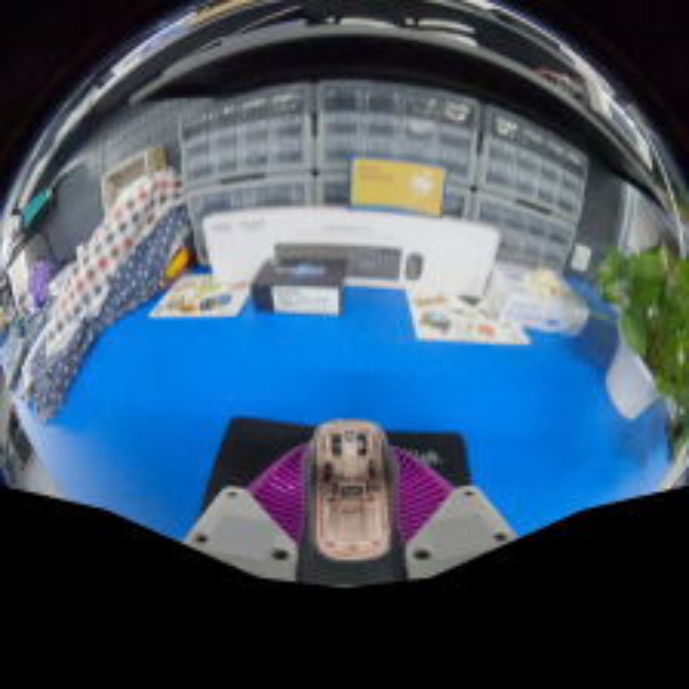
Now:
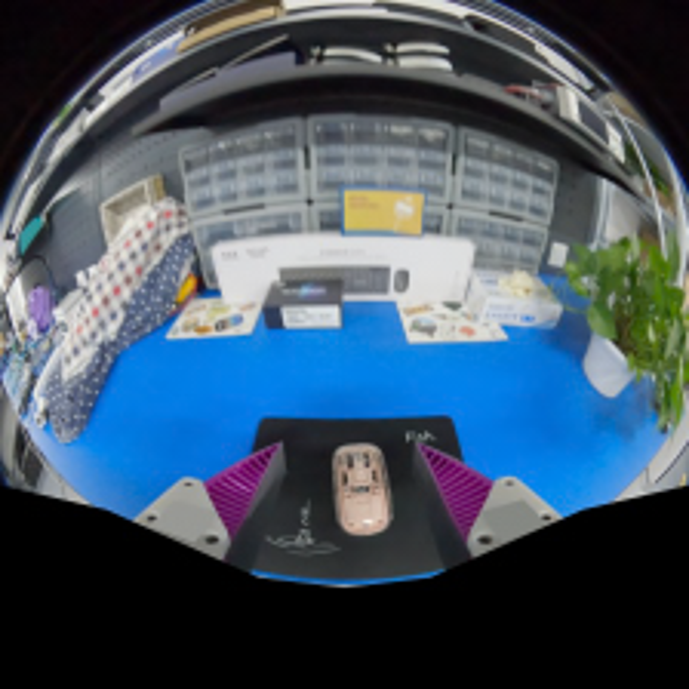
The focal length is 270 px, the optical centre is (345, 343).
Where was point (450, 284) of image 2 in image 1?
[469, 275]
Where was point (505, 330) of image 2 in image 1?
[527, 333]
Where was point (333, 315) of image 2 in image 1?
[332, 299]
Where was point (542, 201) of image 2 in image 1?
[572, 196]
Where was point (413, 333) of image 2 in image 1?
[423, 328]
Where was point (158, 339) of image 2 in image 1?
[141, 317]
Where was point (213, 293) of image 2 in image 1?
[205, 270]
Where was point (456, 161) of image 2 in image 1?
[482, 140]
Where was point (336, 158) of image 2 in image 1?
[348, 126]
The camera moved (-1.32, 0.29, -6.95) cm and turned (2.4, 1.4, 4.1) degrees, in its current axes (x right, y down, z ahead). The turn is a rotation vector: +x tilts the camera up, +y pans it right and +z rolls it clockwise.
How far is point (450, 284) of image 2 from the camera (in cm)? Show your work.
Match in image 1: (469, 275)
Lens distortion: too large to triangulate
Depth ~ 52.7 cm
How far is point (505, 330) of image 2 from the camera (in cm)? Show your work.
Match in image 1: (527, 333)
Lens distortion: too large to triangulate
Depth ~ 47.9 cm
